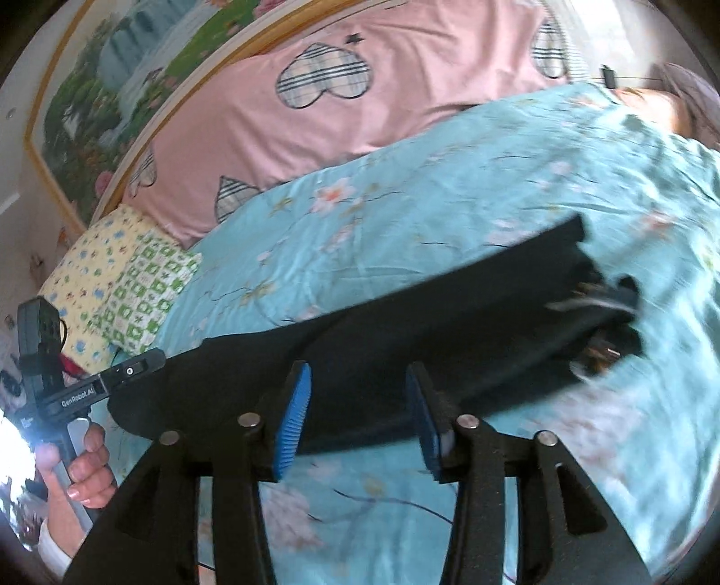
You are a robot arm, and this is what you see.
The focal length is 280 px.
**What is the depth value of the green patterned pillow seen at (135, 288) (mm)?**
Maybe 573 mm.

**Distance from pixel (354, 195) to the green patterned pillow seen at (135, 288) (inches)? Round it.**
The distance is about 25 in.

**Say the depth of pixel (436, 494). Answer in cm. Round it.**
11 cm or so.

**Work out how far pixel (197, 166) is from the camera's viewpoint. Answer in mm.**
Somewhere near 590 mm.

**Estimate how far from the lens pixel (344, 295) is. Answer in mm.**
301 mm.

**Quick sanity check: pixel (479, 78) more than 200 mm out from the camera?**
Yes

